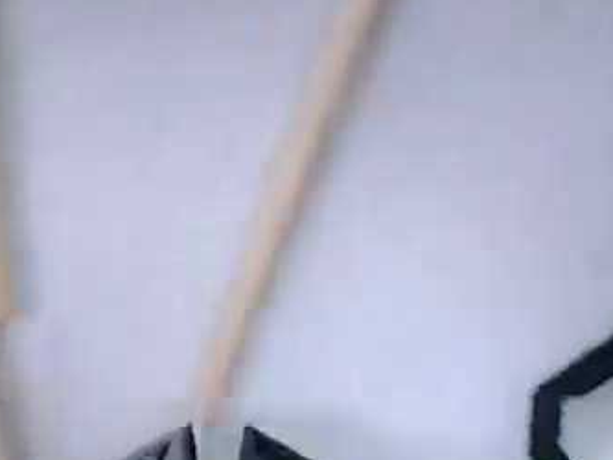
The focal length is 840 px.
Pick the nearer of the surface at <251, 11> and the surface at <459, 379>. Return JSON.
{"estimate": "surface at <251, 11>"}
How far from the surface at <459, 379> is the surface at <219, 383> in cm? Roughly is fine. Return JSON.
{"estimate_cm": 4}
So how far away from us is the surface at <219, 383> in this picture in cm? Roughly is fine. Return JSON.
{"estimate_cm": 14}
How far does the surface at <30, 127> lie from the point of view of this shot in cm? Roughly is fine. Return JSON.
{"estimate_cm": 13}
